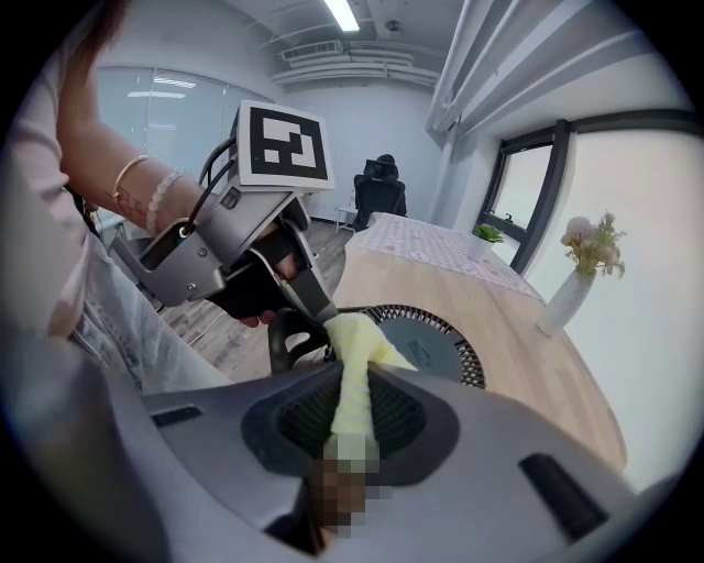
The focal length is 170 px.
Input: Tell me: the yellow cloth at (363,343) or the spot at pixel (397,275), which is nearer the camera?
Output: the yellow cloth at (363,343)
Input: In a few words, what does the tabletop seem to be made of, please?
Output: Light wood, or wood-look laminate.
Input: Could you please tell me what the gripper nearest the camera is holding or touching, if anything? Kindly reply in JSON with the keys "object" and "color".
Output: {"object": "cloth", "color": "pale yellow"}
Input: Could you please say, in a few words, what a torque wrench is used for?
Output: Tightening bolts to a set torque.
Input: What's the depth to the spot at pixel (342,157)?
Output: 2660 millimetres
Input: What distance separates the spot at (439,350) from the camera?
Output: 139 millimetres
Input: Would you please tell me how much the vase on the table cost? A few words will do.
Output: Can't tell from a photo.
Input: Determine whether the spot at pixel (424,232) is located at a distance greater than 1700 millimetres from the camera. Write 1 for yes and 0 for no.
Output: 0
